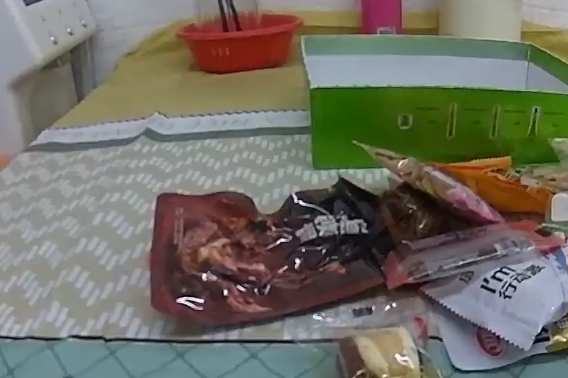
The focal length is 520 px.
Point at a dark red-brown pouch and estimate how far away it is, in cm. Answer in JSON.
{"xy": [250, 263], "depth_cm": 28.5}
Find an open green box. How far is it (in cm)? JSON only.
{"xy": [460, 109], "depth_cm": 36.9}
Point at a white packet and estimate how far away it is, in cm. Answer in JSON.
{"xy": [521, 291], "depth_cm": 22.1}
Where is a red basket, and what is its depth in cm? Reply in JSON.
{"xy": [239, 40], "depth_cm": 64.6}
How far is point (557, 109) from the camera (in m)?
0.36
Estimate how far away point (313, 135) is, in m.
0.39
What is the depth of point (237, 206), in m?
0.32
